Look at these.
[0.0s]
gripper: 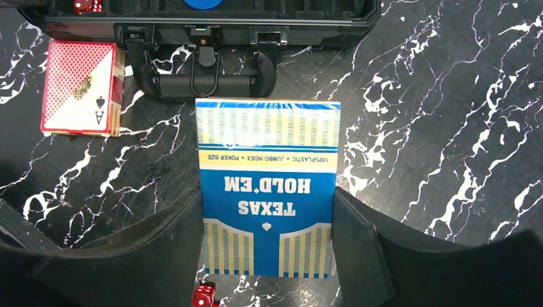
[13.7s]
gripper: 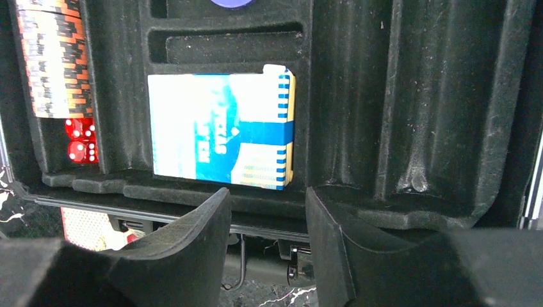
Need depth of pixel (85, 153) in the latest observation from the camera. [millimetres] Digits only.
208
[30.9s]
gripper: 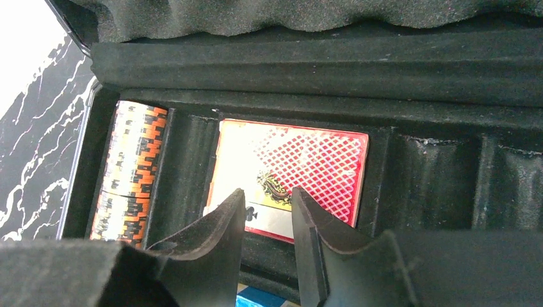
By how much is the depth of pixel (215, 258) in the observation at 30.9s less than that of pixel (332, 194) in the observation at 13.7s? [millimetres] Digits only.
102
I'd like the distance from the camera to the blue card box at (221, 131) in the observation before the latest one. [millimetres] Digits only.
168
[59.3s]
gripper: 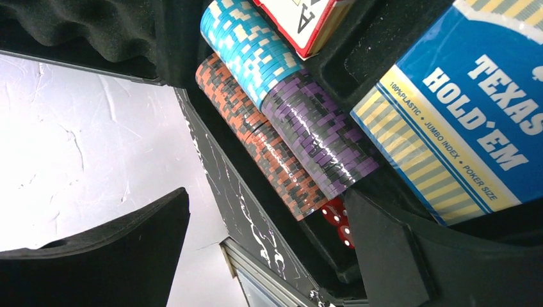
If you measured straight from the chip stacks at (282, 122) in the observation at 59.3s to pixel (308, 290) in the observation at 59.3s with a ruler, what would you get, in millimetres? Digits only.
261
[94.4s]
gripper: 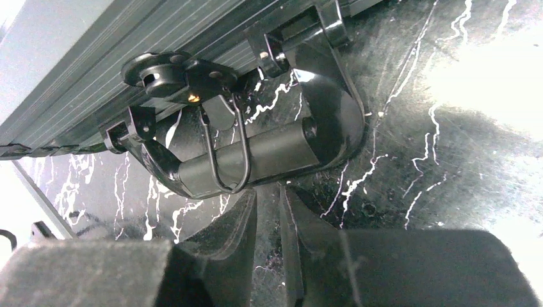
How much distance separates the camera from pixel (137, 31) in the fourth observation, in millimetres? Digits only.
208
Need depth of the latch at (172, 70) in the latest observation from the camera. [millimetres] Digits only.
113
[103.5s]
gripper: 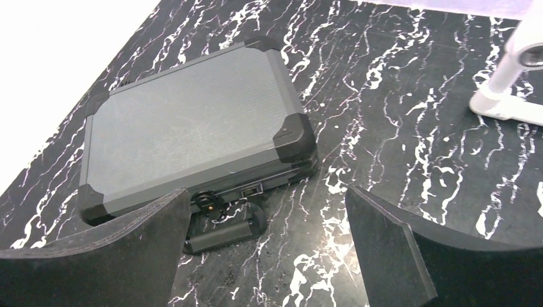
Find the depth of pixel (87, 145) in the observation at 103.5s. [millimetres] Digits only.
393
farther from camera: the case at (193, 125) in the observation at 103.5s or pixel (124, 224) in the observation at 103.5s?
case at (193, 125) in the observation at 103.5s
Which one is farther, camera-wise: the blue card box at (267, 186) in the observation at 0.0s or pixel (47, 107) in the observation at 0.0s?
pixel (47, 107) in the observation at 0.0s
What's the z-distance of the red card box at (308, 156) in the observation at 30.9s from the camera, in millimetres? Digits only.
154
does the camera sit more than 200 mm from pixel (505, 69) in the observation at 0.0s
yep
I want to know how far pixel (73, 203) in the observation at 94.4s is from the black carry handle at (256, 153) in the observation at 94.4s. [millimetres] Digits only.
273
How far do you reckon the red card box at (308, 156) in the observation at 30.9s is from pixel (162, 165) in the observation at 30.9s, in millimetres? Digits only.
112
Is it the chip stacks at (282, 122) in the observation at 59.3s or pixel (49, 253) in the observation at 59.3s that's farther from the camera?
chip stacks at (282, 122) in the observation at 59.3s
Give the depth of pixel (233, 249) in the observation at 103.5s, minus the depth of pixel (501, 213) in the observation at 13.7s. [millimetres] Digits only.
260
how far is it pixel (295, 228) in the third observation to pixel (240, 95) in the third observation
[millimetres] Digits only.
93
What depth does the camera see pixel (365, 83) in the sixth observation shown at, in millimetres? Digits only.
463
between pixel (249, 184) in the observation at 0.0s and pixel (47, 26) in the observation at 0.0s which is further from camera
pixel (47, 26) in the observation at 0.0s
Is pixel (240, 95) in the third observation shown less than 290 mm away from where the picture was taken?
yep
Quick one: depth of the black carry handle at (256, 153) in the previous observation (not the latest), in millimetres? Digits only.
136
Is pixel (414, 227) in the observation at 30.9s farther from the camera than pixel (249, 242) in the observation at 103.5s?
nope
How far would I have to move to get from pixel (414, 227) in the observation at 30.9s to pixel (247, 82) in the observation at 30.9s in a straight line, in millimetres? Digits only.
119
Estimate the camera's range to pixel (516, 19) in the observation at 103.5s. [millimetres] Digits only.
456
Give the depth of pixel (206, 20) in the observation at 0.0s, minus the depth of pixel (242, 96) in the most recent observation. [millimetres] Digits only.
-132
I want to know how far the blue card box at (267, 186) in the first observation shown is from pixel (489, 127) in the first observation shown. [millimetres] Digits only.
289
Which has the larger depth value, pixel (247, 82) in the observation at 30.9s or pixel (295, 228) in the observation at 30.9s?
pixel (247, 82) in the observation at 30.9s
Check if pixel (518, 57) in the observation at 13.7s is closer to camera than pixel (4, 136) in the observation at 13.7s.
yep
